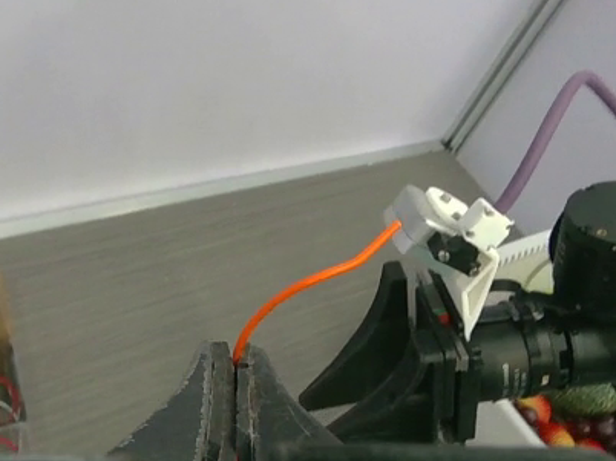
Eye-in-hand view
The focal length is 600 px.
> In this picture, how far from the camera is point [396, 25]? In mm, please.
806
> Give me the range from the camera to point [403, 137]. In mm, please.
1027
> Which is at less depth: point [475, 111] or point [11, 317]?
point [11, 317]
